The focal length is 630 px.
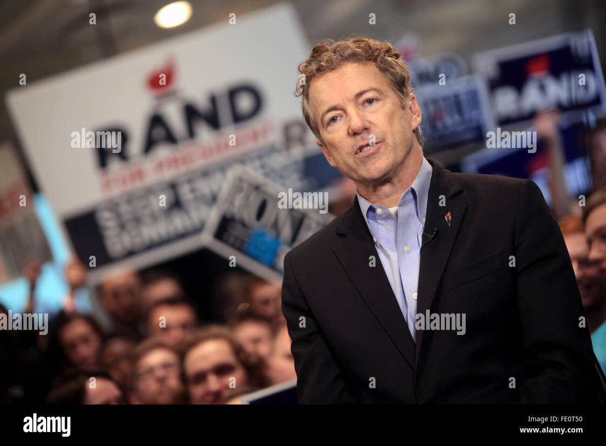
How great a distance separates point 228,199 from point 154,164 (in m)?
0.54

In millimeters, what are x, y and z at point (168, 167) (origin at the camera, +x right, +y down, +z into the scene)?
(-845, -351, 3951)

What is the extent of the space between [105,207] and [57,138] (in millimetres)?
548

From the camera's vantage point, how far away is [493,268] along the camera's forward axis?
1572mm

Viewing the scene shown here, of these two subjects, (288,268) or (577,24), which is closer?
(288,268)

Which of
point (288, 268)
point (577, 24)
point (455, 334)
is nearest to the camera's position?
point (455, 334)

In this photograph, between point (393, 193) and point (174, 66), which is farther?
point (174, 66)

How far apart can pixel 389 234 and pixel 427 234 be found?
0.13m

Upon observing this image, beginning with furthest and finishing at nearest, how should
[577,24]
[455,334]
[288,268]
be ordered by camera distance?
[577,24]
[288,268]
[455,334]

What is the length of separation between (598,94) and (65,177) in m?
3.24

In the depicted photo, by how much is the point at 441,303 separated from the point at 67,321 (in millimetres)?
3025

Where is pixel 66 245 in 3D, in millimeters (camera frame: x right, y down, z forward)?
(-1522, 145, 4031)

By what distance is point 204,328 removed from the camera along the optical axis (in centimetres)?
378

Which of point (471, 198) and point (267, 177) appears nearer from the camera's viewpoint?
point (471, 198)

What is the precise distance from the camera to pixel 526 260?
1.55 meters

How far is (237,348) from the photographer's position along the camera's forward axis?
138 inches

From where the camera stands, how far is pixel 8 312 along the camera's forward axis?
414 cm

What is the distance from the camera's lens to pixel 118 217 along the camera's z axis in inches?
156

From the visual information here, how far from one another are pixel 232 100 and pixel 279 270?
43.3 inches

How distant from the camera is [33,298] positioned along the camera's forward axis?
4.10 meters

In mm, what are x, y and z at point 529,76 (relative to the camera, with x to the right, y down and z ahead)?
(1288, -834, 3564)

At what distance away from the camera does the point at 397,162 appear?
1.72 metres

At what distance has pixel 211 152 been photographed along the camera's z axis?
393cm
